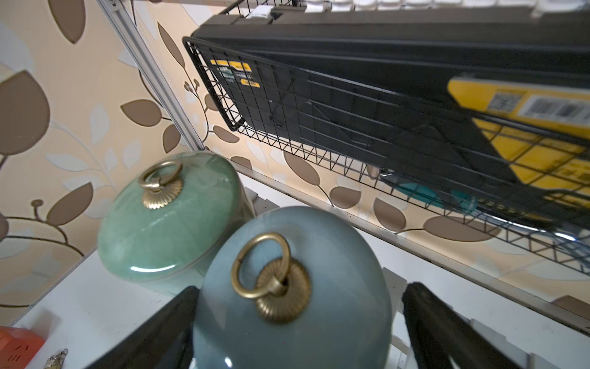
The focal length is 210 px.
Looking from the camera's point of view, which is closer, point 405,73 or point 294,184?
point 405,73

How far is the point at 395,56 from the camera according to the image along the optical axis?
0.089 m

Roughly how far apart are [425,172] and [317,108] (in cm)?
7.9

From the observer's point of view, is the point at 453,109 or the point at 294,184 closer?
the point at 453,109

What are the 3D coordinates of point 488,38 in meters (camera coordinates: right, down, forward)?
(0.069, -0.049, 0.076)

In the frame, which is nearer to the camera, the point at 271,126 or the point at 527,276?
the point at 271,126

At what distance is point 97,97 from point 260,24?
0.567 meters

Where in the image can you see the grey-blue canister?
(322, 243)

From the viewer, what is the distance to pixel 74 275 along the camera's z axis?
493mm

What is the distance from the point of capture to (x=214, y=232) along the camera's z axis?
10.5 centimetres

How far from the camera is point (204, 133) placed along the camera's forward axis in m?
0.621

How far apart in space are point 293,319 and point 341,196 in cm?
39.9

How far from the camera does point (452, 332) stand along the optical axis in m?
0.067

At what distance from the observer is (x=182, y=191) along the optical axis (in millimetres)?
112

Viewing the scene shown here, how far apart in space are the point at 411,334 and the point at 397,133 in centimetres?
9.2

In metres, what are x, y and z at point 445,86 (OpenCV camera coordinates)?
(0.062, -0.037, 0.088)

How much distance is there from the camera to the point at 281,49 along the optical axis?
4.43 inches

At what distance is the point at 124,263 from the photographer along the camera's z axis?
0.330 ft
